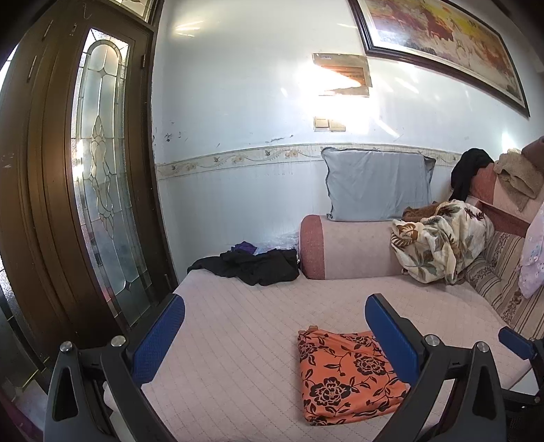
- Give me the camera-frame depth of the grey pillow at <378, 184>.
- about 0.968 m
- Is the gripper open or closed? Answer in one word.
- Open
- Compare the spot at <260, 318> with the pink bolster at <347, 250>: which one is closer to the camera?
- the spot at <260, 318>
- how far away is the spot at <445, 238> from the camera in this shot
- about 0.662 m
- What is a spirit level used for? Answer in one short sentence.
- A spirit level is used to check whether a surface is perfectly horizontal or vertical.
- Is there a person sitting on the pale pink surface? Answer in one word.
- No
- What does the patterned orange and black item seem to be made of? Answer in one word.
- Fabric
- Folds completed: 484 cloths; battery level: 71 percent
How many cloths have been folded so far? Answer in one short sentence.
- So far, 484 cloths have been folded.
